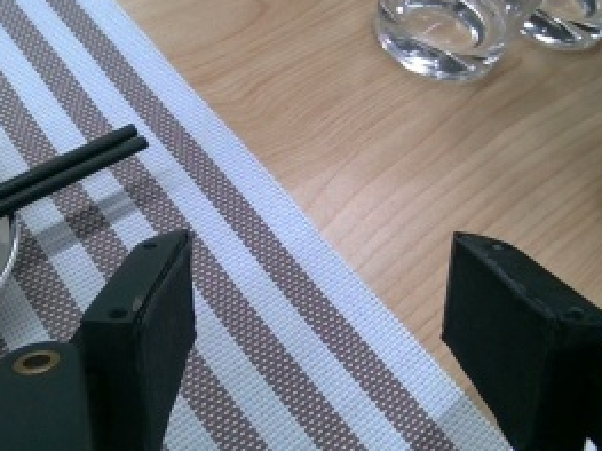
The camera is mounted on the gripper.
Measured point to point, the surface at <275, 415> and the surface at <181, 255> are 7.5 cm apart.
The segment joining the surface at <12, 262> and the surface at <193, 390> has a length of 6.3 cm.
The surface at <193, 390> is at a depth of 14.5 cm.
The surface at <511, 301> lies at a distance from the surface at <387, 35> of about 18.4 cm.
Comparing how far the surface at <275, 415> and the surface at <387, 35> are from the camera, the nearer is the surface at <275, 415>.
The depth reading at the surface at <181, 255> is 9.3 cm.
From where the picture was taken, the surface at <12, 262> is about 13.4 cm away.
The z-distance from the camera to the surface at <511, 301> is 8.1 cm.
